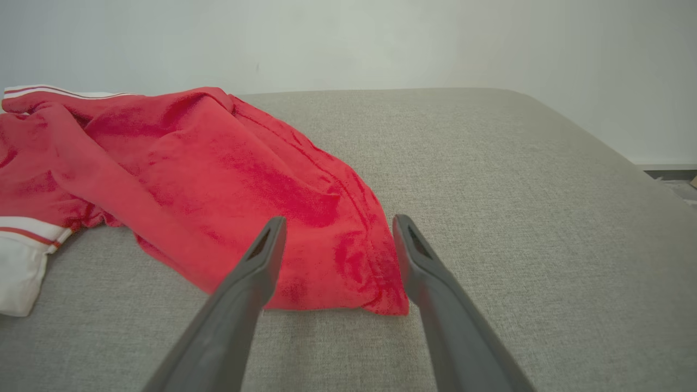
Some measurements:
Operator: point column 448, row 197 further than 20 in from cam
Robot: Nope
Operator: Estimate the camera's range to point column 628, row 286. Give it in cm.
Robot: 15.2 cm
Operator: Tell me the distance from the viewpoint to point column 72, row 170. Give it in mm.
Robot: 199 mm
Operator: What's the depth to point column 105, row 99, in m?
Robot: 0.281 m
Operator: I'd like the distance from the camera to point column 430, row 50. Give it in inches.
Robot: 21.4 in
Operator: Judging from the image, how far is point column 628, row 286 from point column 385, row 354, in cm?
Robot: 15.2 cm
